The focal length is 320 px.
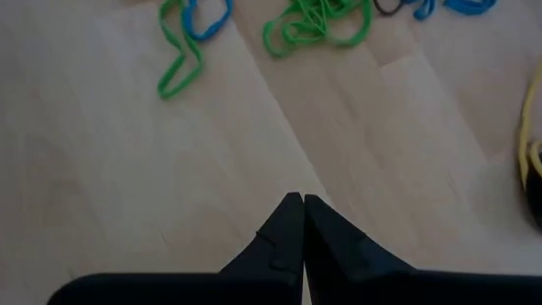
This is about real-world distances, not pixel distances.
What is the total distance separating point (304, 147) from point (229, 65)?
2.94 inches

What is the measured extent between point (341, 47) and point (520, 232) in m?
0.189

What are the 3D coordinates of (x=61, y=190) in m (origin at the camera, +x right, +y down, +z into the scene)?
(-0.117, 0.022, 0.177)

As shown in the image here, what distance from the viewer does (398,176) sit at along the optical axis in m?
0.222

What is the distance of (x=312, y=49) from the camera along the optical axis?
0.232 meters

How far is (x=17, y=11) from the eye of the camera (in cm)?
19.6

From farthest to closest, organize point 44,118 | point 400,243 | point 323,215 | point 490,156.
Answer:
point 490,156
point 400,243
point 44,118
point 323,215

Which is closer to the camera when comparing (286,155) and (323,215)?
(323,215)

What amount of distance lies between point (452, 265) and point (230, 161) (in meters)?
0.165

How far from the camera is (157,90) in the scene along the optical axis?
202 mm

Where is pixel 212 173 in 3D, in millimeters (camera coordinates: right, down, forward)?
(-36, 13, 197)

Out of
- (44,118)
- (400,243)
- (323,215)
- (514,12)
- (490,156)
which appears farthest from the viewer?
(514,12)

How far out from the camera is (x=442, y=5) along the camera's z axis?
0.269m

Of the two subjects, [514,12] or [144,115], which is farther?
[514,12]

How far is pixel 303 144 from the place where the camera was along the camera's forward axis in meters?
0.213

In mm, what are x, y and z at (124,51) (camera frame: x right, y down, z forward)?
(-93, -64, 203)

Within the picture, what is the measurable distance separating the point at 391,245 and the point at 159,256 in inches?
5.71

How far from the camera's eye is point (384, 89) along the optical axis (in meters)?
0.237

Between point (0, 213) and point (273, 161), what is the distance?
153mm

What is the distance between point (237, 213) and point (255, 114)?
0.066 m

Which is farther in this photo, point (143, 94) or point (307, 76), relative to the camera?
point (307, 76)

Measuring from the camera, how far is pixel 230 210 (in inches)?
7.61

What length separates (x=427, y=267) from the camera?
211mm
